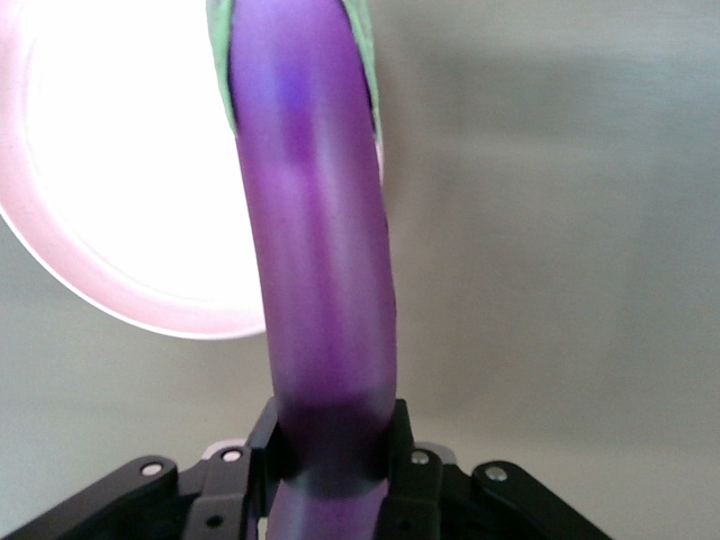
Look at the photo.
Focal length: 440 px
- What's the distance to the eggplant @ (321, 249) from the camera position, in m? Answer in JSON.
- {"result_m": 0.109}
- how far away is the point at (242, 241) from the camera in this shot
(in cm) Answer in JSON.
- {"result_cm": 24.2}
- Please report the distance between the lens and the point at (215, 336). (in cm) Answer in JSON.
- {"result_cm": 24.7}
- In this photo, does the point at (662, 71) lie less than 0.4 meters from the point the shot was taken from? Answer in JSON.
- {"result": true}
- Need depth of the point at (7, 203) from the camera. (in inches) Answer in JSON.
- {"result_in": 8.7}
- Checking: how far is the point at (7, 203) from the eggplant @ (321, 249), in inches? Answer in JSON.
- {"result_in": 8.1}
